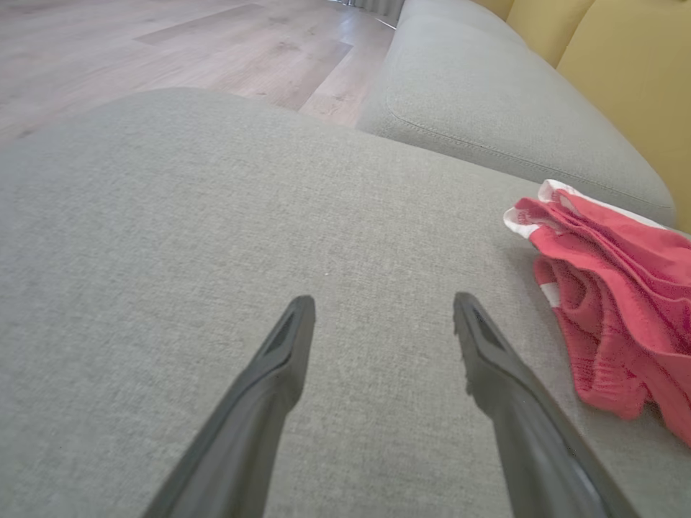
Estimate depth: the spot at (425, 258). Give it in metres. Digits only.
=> 0.218
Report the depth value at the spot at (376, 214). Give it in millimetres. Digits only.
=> 246
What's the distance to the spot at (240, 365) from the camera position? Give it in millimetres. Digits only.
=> 152
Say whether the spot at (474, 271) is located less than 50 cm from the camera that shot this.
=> Yep.
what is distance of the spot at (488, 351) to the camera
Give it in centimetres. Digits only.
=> 7.8
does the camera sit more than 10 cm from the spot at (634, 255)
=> Yep.
